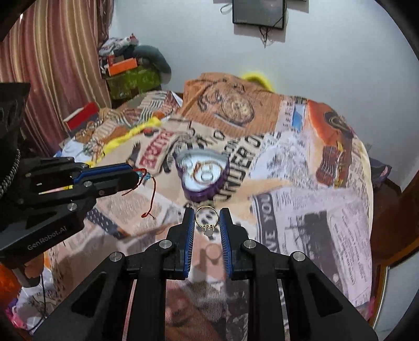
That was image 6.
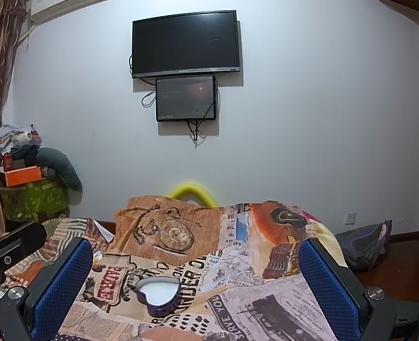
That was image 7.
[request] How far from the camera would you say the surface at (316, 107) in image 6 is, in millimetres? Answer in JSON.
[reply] {"value_mm": 531}
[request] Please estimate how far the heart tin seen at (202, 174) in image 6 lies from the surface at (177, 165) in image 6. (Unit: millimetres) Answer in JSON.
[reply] {"value_mm": 48}
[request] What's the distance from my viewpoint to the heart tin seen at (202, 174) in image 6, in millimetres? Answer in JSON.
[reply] {"value_mm": 285}
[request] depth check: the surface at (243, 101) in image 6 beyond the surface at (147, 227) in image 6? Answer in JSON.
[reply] {"value": true}
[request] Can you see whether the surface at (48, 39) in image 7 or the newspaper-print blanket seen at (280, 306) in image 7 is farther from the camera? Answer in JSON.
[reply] {"value": "surface at (48, 39) in image 7"}
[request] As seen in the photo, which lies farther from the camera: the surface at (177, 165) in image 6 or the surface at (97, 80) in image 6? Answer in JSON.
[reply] {"value": "surface at (97, 80) in image 6"}
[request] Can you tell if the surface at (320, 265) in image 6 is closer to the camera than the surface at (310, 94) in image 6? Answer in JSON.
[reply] {"value": true}
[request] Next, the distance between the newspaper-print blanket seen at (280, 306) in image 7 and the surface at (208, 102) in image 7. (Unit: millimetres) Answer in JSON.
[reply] {"value_mm": 1287}
